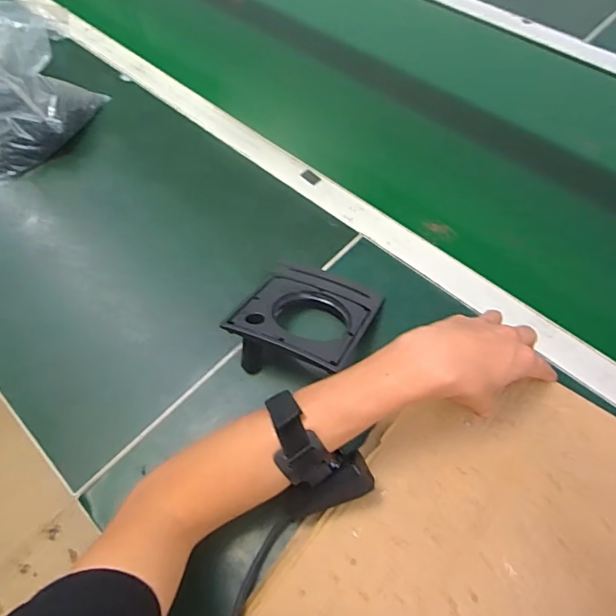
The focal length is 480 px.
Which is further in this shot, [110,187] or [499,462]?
[110,187]

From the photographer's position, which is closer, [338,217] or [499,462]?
[499,462]

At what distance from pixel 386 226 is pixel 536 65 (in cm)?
65.7

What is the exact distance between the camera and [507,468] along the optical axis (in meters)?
0.41

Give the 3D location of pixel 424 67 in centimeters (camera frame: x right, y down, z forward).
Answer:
(26.8, -55.5, 112.7)

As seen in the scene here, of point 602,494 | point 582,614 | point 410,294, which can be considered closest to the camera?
point 582,614

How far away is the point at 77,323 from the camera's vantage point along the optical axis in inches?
21.20

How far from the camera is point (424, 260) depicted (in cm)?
54.1

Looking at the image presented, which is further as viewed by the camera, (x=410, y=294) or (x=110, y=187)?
(x=110, y=187)

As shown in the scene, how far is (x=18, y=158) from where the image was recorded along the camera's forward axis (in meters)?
0.63

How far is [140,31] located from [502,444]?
140.3 cm

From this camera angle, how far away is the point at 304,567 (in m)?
0.38

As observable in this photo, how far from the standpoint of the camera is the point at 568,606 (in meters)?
0.36

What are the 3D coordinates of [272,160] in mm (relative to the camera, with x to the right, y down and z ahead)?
(-46, -190, 622)

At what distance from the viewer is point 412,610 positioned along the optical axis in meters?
0.36

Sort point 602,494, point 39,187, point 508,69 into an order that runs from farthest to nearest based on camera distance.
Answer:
point 508,69
point 39,187
point 602,494

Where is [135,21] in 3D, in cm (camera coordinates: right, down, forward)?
(-47.1, -78.0, 131.5)

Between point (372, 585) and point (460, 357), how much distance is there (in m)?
0.19

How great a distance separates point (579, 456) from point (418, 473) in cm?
13.7

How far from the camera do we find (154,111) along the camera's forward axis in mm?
690

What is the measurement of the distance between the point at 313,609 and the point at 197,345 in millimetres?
283

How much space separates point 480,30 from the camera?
1.03 meters

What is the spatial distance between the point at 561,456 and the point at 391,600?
18.9 centimetres
